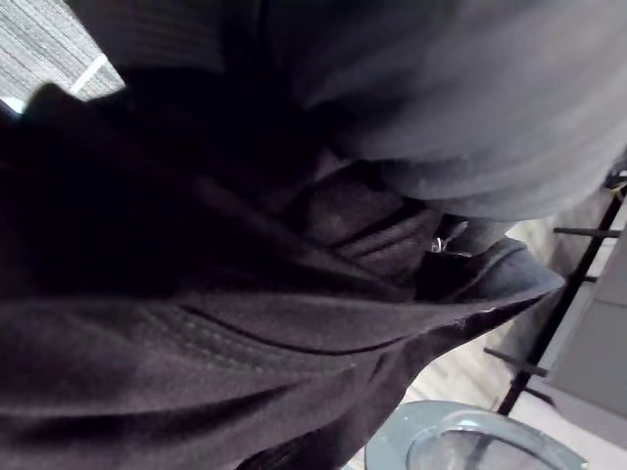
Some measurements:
Q: What distance is there between the point at (511, 121) and the point at (224, 369)?
a) 11.9 cm b) 6.7 cm
A: b
Q: What distance is there between the point at (326, 158) and the point at (292, 306)?
a) 3.3 cm b) 4.7 cm c) 1.6 cm d) 2.3 cm
A: a
Q: What distance is there between the point at (433, 353) and the point at (594, 32)?
a) 7.1 cm b) 4.7 cm c) 10.7 cm d) 16.1 cm
A: c
Q: Tell me the distance from the viewpoint to the point at (594, 32).
a) 7.9 cm b) 37.1 cm c) 3.7 cm d) 17.1 cm
A: c
Q: Tell me the distance from the viewpoint to the point at (511, 121).
a) 4.7 cm b) 8.4 cm
A: a
Q: How far away does the point at (326, 158) sit from the point where this was shot?
a) 6.5 cm b) 11.2 cm
A: a
